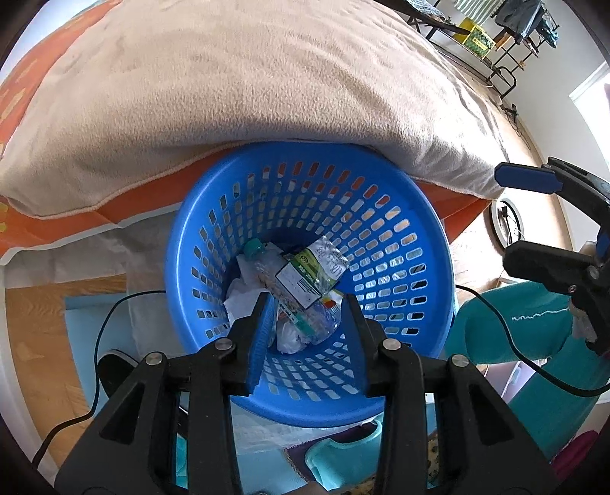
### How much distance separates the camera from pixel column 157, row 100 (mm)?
108 millimeters

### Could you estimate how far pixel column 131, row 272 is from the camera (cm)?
34.1 centimeters

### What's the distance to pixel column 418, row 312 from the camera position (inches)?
8.7 inches

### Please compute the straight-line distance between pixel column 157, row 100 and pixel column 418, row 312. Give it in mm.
294 millimeters

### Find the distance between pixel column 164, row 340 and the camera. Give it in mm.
331 millimeters

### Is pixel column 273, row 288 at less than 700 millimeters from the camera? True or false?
true

